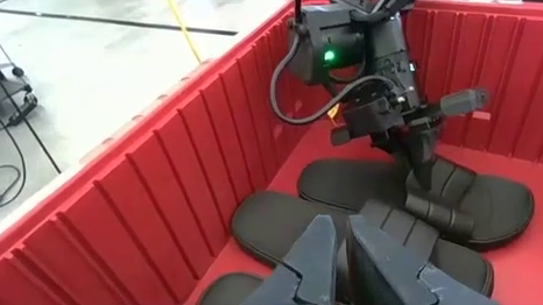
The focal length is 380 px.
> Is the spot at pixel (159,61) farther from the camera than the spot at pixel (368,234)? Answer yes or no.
yes
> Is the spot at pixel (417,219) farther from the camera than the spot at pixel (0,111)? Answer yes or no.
no
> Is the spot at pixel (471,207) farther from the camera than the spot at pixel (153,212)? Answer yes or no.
yes
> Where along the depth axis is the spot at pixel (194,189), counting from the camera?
approximately 0.381 m
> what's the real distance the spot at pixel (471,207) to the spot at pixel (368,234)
approximately 0.373 m
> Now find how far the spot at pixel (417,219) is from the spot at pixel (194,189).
approximately 0.227 m
